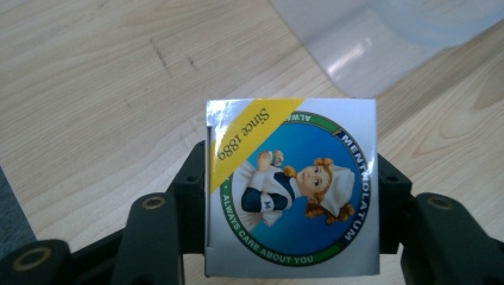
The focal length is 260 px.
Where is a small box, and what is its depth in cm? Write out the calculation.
Position in the image: (293, 226)
Edges: (206, 188), (377, 188)
Apparent span = 377 − 206 = 171 px
Actual span ≈ 4.8 cm
Distance = focal length × actual span / apparent span = 260 × 4.8 / 171 = 7.3 cm
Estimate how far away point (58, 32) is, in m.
0.218
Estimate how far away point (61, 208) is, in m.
0.190
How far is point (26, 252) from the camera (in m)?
0.054
